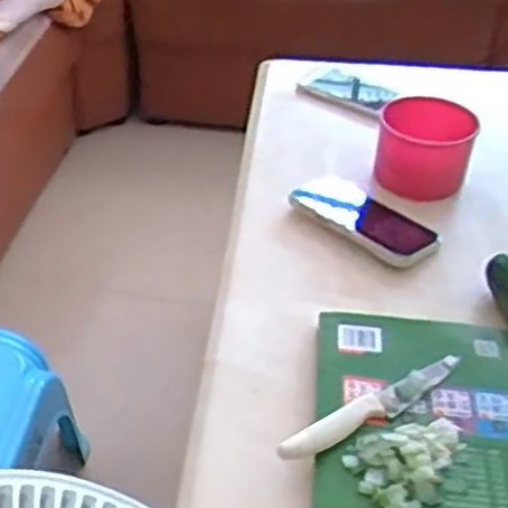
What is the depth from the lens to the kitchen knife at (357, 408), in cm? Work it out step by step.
Opposite edges: (276, 452), (456, 366)
Physical span across the line of sight ≈ 14.7 cm
Span in pixels = √((456 − 276)² + (452 − 366)²) = 199 px
Focal length ≈ 810 px
Distance from the camera = focal length × physical span / span in pixels = 810 × 14.7 / 199 = 59.8 cm
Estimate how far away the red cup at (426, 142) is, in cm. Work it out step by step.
Opposite edges: (376, 147), (473, 147)
Physical span across the line of sight ≈ 9.9 cm
Span in pixels = 473 − 376 = 97 px
Distance from the camera = focal length × physical span / span in pixels = 810 × 9.9 / 97 = 82.7 cm
